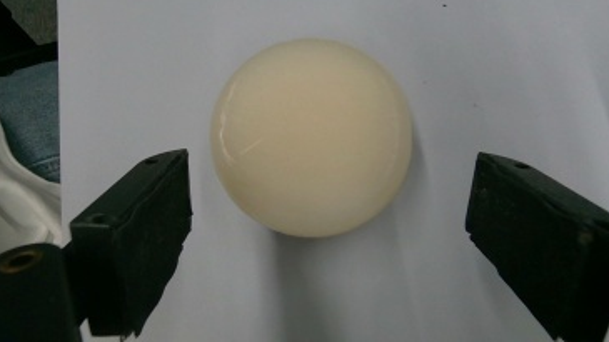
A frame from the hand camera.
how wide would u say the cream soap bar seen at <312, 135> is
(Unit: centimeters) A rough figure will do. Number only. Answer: 6
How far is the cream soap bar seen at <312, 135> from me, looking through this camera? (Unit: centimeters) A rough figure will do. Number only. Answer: 11
